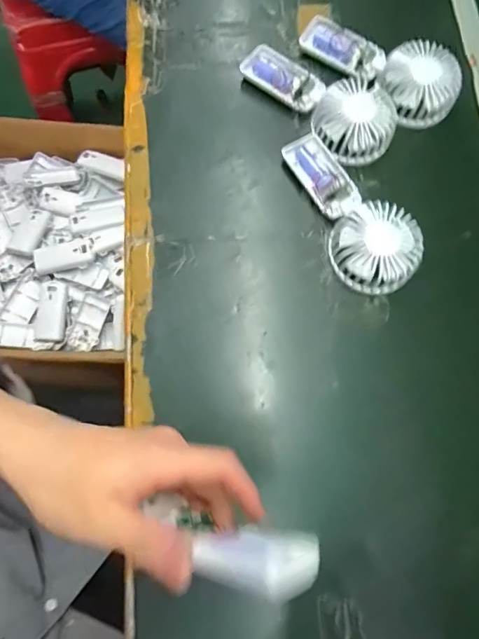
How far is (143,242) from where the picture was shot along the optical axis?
1.369ft

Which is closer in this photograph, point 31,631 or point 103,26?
point 31,631

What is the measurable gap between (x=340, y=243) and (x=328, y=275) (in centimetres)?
3.5

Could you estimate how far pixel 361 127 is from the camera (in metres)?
0.418

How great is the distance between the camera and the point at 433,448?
1.251ft

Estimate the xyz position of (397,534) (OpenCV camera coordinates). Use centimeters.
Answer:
(13.7, 18.7, 35.1)

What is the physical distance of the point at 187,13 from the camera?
1.614ft

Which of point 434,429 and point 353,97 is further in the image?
point 353,97

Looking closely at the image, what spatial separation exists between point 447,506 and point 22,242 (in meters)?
0.677

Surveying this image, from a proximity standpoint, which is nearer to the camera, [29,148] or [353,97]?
[353,97]

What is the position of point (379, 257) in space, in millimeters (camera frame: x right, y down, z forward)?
(131, -58, 379)

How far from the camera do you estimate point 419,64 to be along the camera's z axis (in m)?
0.440

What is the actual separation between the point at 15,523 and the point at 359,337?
15.64 inches

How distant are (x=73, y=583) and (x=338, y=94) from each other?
0.601 m

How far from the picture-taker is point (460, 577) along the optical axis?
1.084ft

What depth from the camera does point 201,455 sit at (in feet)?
0.763

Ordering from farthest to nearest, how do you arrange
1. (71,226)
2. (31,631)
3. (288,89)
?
1. (71,226)
2. (288,89)
3. (31,631)

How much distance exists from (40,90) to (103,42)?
20.2cm

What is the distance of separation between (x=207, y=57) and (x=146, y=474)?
18.63 inches

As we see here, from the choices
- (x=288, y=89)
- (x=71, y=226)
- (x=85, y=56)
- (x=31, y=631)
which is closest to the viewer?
(x=31, y=631)

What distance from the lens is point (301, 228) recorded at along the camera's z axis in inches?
16.65

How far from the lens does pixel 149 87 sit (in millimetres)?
467

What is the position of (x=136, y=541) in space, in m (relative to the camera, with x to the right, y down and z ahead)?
(-0.053, 0.115, 0.208)
